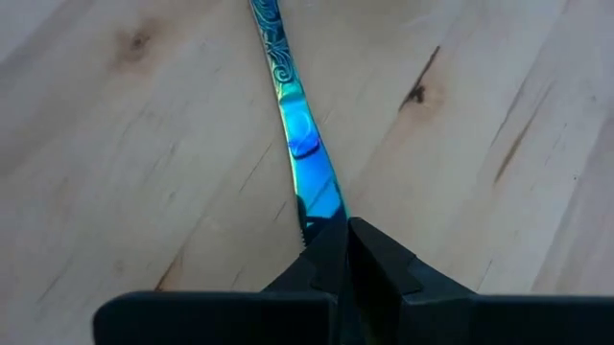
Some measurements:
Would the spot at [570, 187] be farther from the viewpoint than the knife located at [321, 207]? Yes
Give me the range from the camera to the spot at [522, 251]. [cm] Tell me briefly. That's 13.5 cm.
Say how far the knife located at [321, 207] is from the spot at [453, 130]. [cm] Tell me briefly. It's about 7.0 cm.
